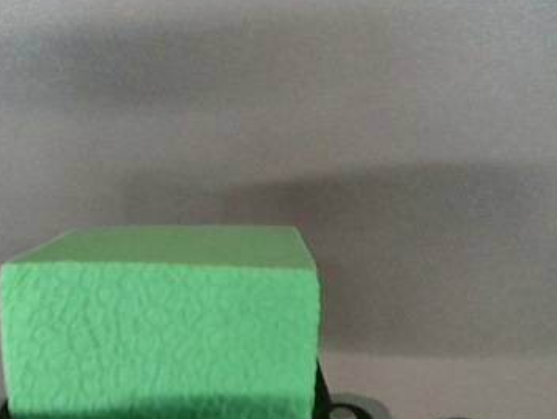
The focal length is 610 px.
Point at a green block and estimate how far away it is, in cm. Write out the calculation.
Position in the image: (161, 341)
Opposite edges: (5, 369), (315, 369)
Size in the image = 315 - 5 = 310 px
Actual size ≈ 5.8 cm
Depth = focal length · actual size / size in the image = 610 · 5.8 / 310 = 11.4 cm
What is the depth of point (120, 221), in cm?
22.5
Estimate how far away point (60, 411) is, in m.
0.113
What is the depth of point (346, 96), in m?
0.196
